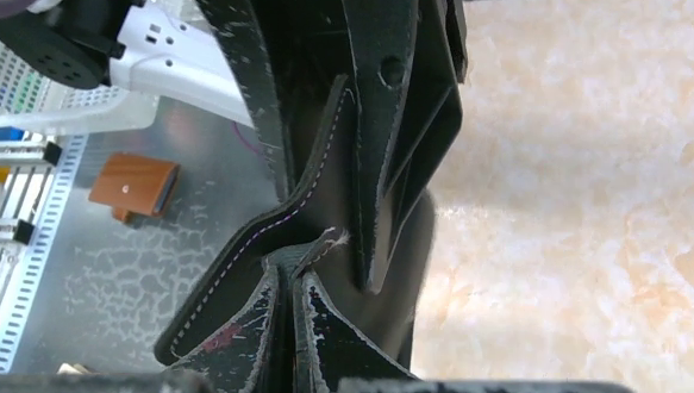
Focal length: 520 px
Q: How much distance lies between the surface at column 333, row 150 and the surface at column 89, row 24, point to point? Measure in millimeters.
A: 298 millimeters or so.
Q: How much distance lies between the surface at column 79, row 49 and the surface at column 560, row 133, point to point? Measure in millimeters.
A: 466 millimeters or so.
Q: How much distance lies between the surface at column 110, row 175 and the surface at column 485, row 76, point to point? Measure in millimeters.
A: 481 millimeters or so.
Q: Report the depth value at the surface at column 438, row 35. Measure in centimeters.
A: Looks like 17 centimeters.
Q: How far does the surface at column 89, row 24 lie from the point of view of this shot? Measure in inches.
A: Around 14 inches.
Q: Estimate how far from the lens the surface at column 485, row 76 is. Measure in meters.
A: About 0.61 meters.
